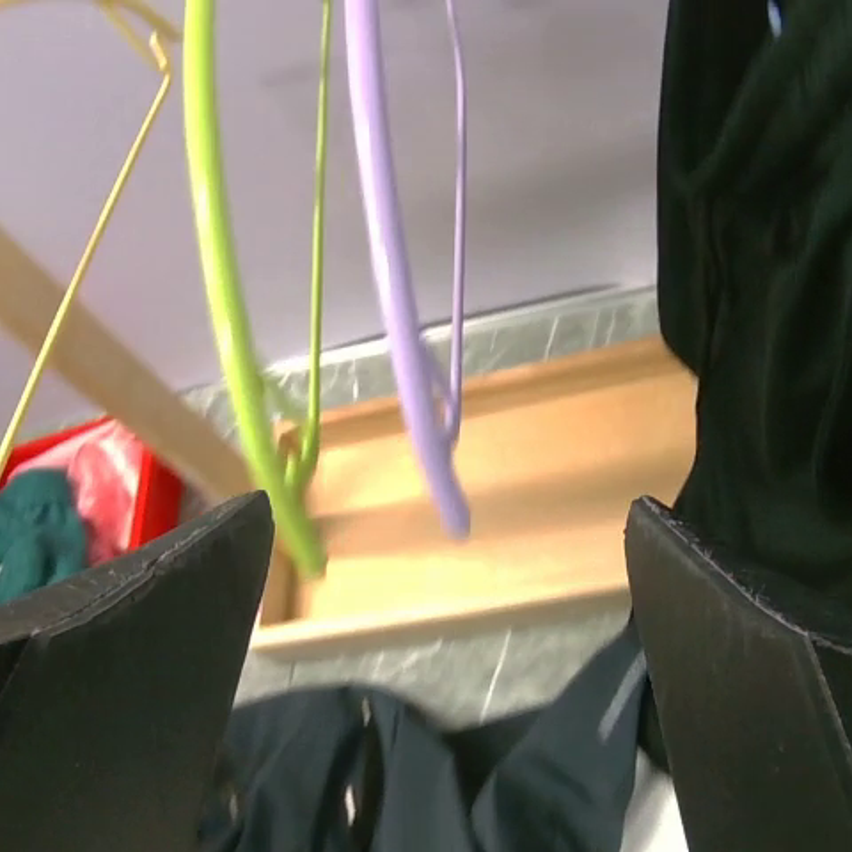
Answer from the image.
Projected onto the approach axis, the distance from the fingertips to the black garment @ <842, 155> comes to 12.8 centimeters.
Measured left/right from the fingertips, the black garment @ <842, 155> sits 12.5 centimeters right.
